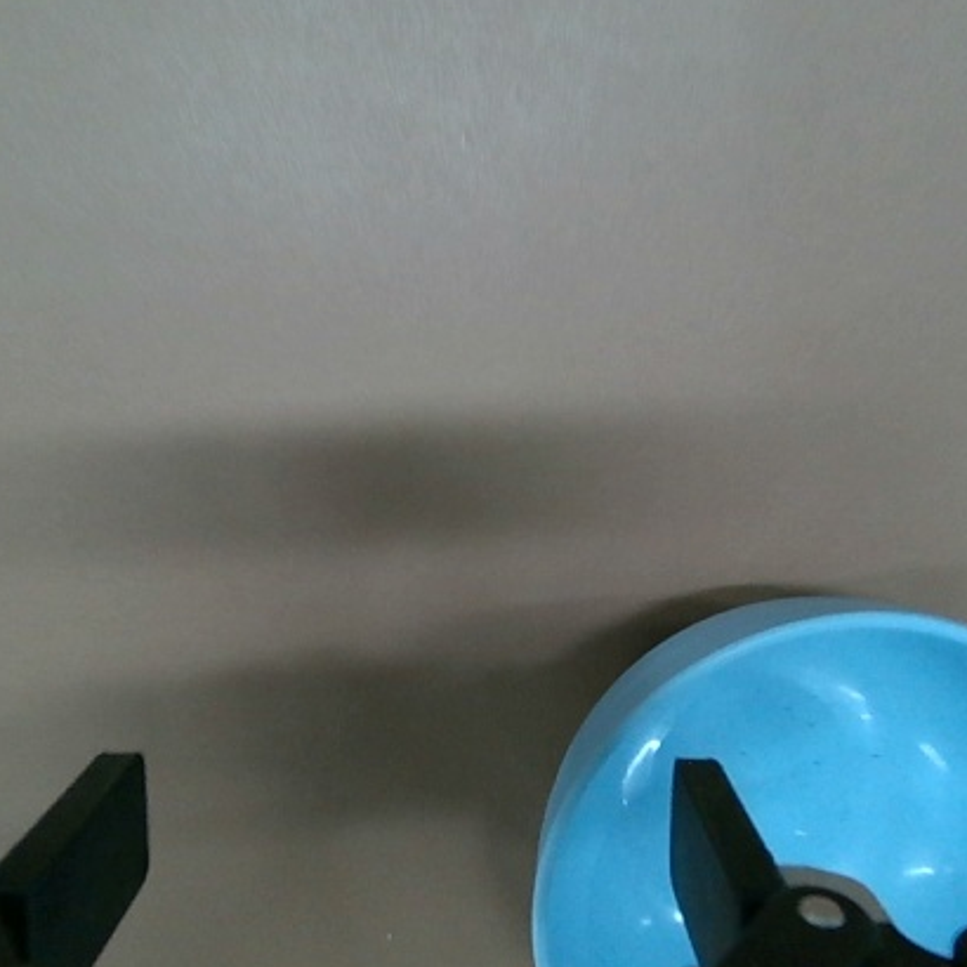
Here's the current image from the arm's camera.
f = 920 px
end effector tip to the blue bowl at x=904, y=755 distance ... 14 centimetres
